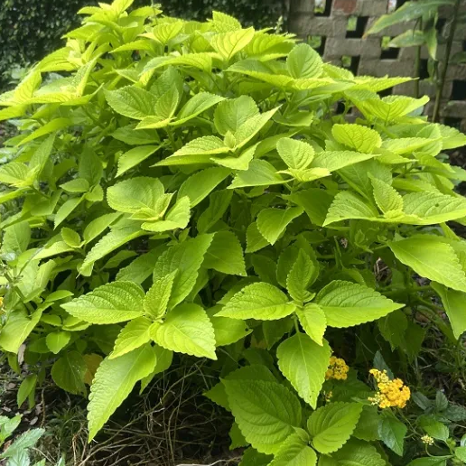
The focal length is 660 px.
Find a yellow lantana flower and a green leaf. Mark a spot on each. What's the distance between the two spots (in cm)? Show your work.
Yellow lantana flower: pixel (389, 391), depth ≈ 68.5 cm
Green leaf: pixel (116, 384), depth ≈ 66.1 cm
Difference across the image ≈ 28.0 cm
Depth difference = 68.5 - 66.1 = 2.4 cm
Total distance = √(difference across the image² + depth difference²) = √(28.0² + 2.4²) = 28.1 cm
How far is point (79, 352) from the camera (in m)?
0.812
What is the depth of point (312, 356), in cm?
66.7
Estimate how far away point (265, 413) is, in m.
0.699
